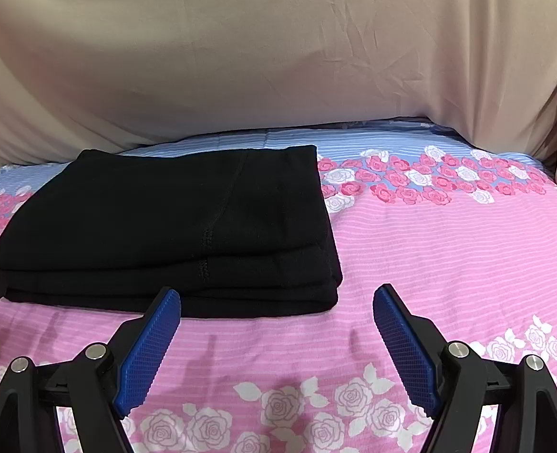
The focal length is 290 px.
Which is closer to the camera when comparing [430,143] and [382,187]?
[382,187]

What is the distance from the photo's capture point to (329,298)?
178 mm

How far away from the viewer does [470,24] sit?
0.263 meters

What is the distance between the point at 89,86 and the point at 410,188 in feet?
1.397

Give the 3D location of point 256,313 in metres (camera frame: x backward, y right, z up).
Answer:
(-0.178, -0.014, -0.054)

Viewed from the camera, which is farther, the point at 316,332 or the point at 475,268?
the point at 475,268

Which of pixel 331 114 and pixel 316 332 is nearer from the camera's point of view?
pixel 316 332

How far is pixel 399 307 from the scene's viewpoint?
0.311 ft

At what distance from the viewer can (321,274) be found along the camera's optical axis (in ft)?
0.563

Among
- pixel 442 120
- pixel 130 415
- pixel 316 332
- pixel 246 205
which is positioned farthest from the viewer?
pixel 442 120

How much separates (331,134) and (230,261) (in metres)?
0.304

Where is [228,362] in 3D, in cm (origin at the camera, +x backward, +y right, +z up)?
(-15.3, -2.8, -7.6)

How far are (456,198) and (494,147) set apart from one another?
0.193m

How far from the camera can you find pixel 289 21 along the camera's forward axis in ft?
0.863

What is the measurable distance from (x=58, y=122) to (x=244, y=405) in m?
0.491

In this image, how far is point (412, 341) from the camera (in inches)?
3.10

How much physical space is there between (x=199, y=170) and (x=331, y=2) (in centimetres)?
23.1

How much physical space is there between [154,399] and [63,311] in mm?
112

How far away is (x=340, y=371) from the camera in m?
0.147

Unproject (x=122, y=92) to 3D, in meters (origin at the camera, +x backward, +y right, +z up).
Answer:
(-0.317, -0.203, 0.172)

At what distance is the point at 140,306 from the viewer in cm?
17.5

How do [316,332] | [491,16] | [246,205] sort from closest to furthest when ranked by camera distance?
1. [316,332]
2. [246,205]
3. [491,16]

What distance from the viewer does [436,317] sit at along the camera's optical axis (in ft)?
0.562
